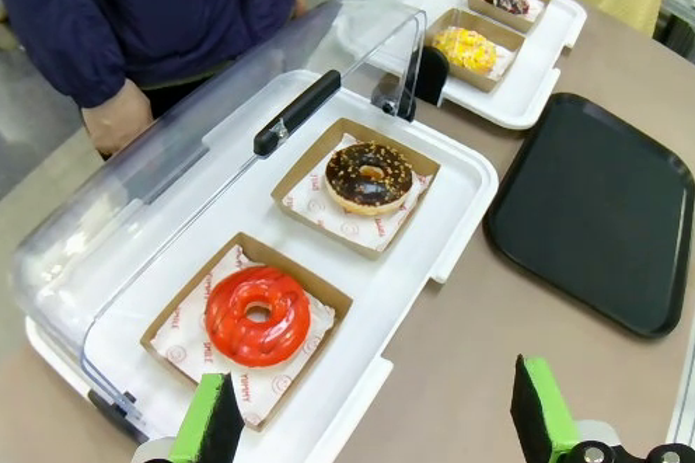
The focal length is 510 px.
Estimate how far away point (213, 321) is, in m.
0.41
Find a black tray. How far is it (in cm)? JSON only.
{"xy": [593, 206], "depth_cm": 58.5}
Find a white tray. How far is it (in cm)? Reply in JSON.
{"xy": [282, 462], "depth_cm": 38.1}
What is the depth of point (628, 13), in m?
1.47
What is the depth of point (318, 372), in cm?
43.0
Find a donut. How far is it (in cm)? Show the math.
Pixel: (254, 343)
Edge pixels: (211, 340), (304, 294)
Size in the image = √((304 - 211)² + (340 - 294)²) = 104 px
Real size ≈ 8.9 cm
Distance = focal length × real size / size in the image = 510 × 8.9 / 104 = 43.6 cm
